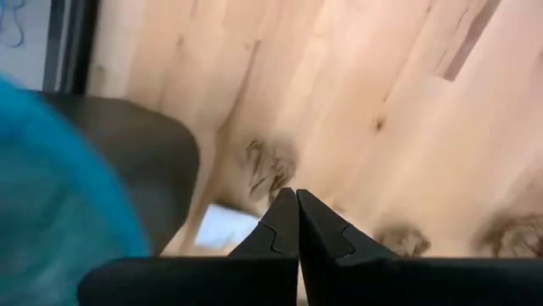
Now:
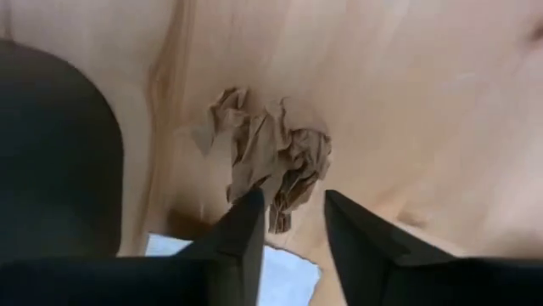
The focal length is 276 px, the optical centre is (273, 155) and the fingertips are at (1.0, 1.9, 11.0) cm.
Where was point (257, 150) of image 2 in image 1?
[262, 167]
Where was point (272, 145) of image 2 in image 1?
[268, 164]
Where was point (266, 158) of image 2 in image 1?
[266, 170]
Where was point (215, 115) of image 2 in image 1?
[247, 151]
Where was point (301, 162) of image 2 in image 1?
[281, 172]
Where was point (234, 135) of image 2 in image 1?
[254, 160]
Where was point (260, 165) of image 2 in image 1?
[265, 171]
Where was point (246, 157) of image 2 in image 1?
[258, 170]
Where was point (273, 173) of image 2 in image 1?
[268, 176]
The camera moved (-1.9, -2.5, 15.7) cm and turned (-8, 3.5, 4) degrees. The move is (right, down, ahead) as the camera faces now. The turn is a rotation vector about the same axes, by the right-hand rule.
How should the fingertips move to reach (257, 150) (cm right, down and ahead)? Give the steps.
In image 1: (262, 167)
Lens distortion: small, but the parallax is too slight for a reliable depth
Depth ≈ 10.8 cm
Right of the camera = (x − centre x) × depth / focal length = (257 − 273) × 10.8 / 276 = -0.6 cm
Down from the camera = (y − centre y) × depth / focal length = (150 − 155) × 10.8 / 276 = -0.2 cm
From the fingertips = (right, down, depth) − fingertips = (-0.6, -0.2, 10.8) − (1.0, 1.9, 11.0) = (-1.6, -2.1, -0.2) cm
Would the fingertips close on that exact spot? no
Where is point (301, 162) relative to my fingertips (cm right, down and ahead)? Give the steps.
In image 1: (281, 172)
Lens distortion: small
With the camera's turn undone = (281, 172) rotated by (8, -3.5, -4) degrees = (264, 133)
Shift in x = 264 − 301 = -37 px
Pixels from centre = 264 − 273 = -9 px
Depth = (focal length × move right − pixels from centre × move ahead) / shift = (276 × (-1.9) − (-9) × 15.7) / (-37) = (-524.4 − (-141.3)) / (-37) = -383.1 / (-37) = 10.4 cm
Right of the camera = (x − centre x) × depth / focal length = (301 − 273) × 10.4 / 276 = 1.1 cm
Down from the camera = (y − centre y) × depth / focal length = (162 − 155) × 10.4 / 276 = 0.3 cm
From the fingertips = (right, down, depth) − fingertips = (1.1, 0.3, 10.4) − (1.0, 1.9, 11.0) = (0.1, -1.6, -0.6) cm
Would the fingertips close on that exact spot? maybe
